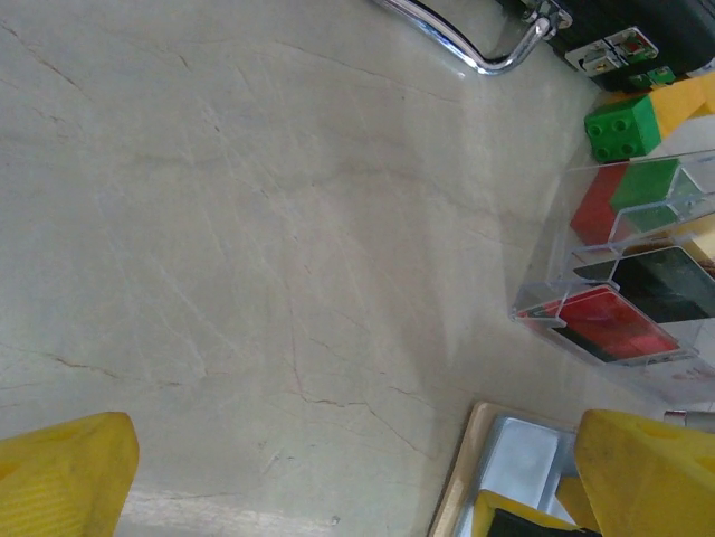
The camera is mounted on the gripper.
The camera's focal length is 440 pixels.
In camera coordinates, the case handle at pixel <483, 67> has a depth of 230 millimeters.
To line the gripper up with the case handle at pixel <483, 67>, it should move 69 millimeters right and 67 millimeters up.
